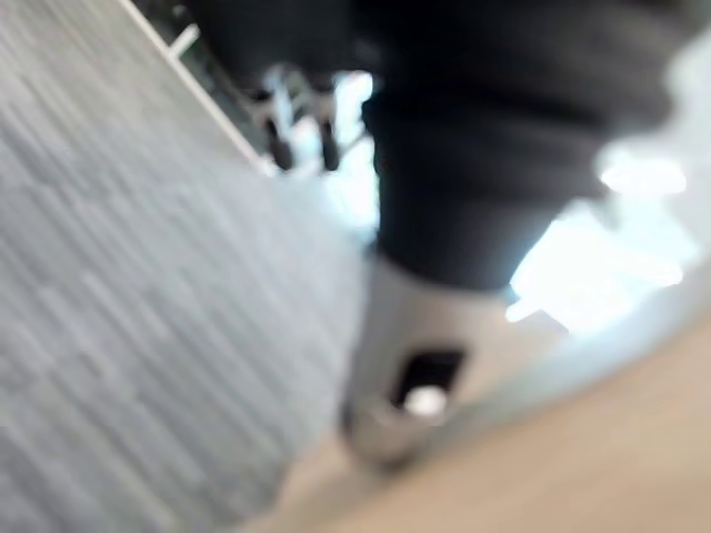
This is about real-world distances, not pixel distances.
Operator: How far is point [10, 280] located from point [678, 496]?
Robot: I'd say 1008 mm.
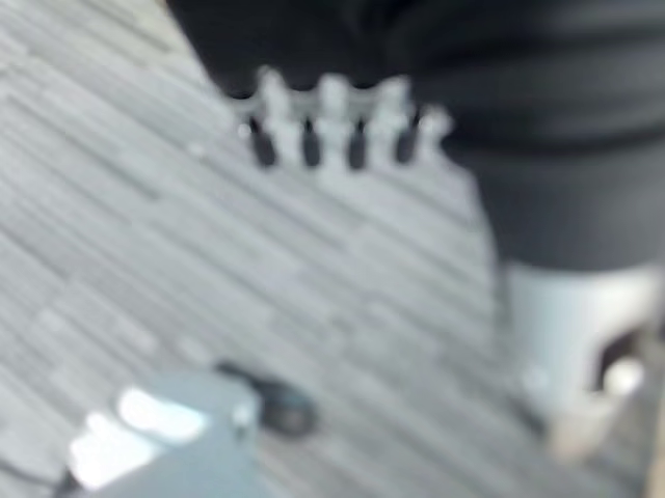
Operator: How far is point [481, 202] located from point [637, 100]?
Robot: I'd say 62 mm.
